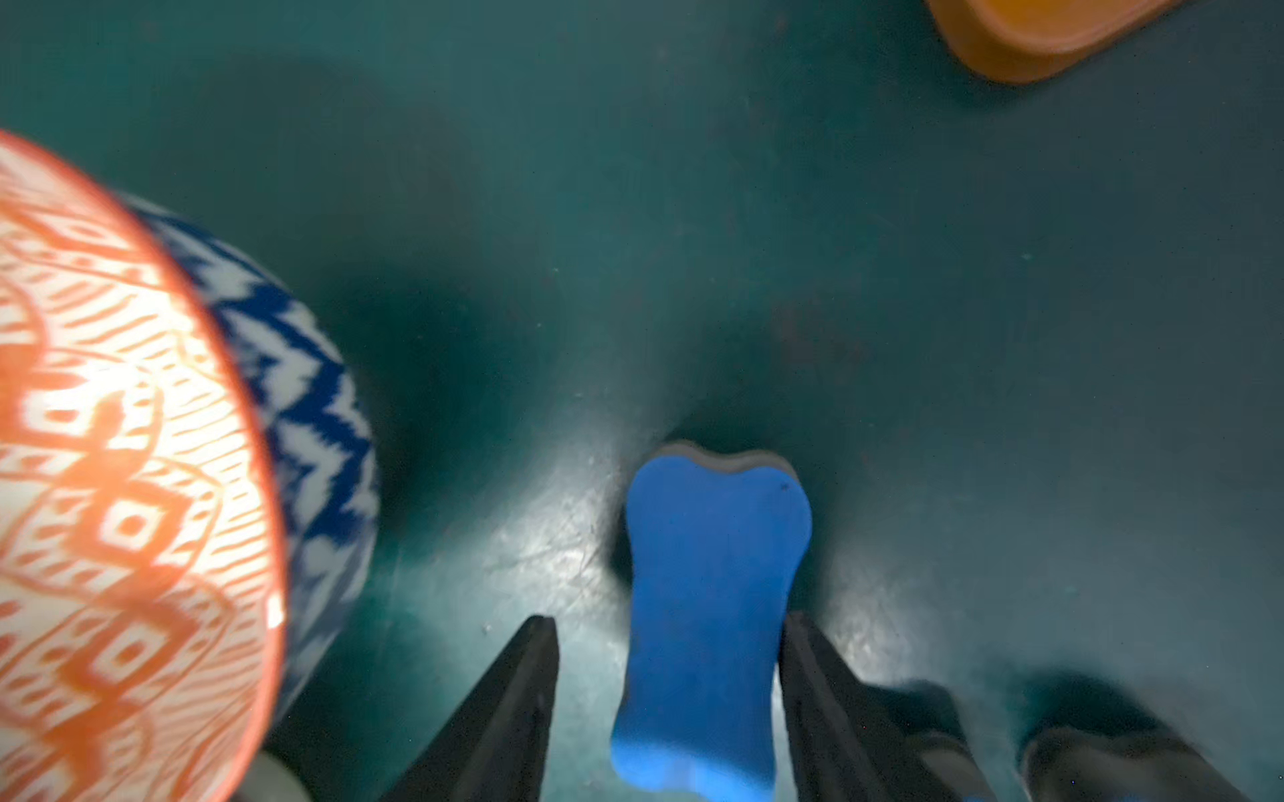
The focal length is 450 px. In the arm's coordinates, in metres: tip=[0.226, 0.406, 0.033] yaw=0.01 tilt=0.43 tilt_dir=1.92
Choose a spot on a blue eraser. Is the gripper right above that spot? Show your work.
Blue eraser: pixel (715, 513)
Spot straight below the gripper: (674, 654)
Error right in the image ≈ 0.008 m
Error up in the image ≈ 0.028 m
Image right, in the arm's axes = (cos(yaw), sin(yaw)) = (cos(0.01), sin(0.01)) = (1.000, 0.010)
Image up, in the arm's axes = (-sin(yaw), cos(yaw)) = (-0.010, 1.000)
Move = error right × image right + error up × image up = 0.008 × (1.000, 0.010) + 0.028 × (-0.010, 1.000) = (0.008, 0.028) m
New position = tip + move = (0.226, 0.406) + (0.008, 0.028) = (0.234, 0.434) m
Distance to move = √(0.008² + 0.028²) = 0.029 m
Lined up (within 0.02 m)? 0.029 ≥ 0.02, so no
